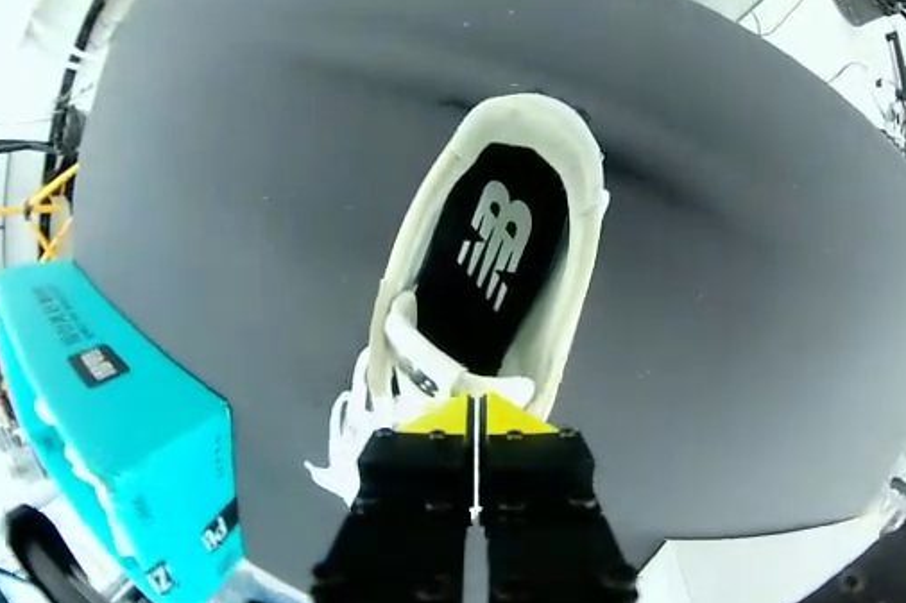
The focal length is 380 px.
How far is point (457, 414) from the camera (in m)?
0.09
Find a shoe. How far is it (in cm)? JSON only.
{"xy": [489, 269], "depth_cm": 18.0}
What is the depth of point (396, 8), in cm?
21.2
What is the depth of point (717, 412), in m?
0.21
